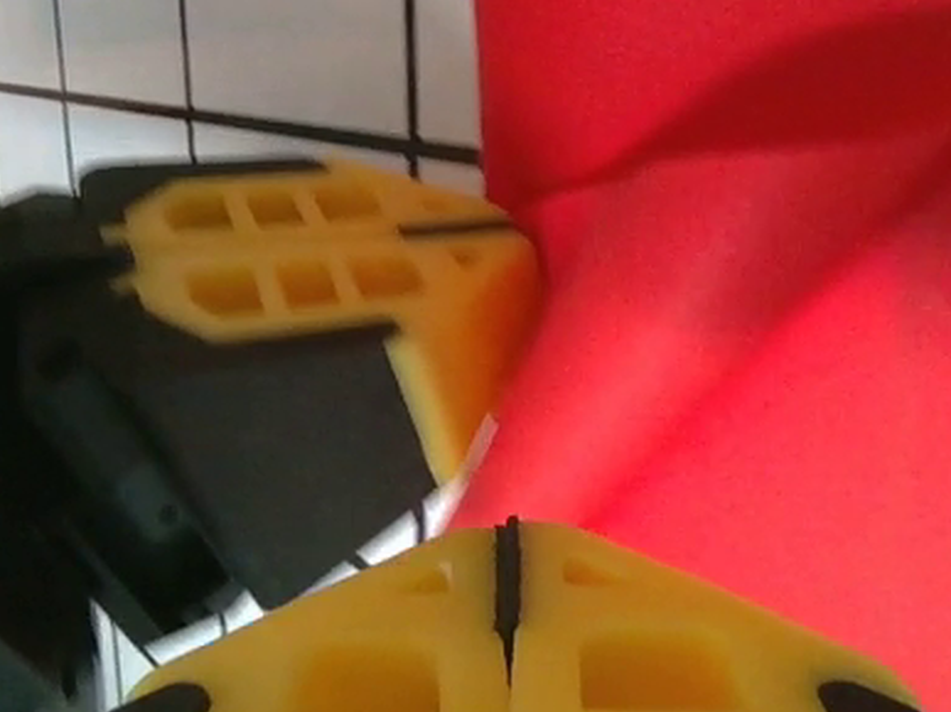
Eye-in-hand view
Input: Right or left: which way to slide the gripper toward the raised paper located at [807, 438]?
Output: The answer is right.
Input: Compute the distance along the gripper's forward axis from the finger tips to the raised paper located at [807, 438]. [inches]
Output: Approximately 1.4 in.
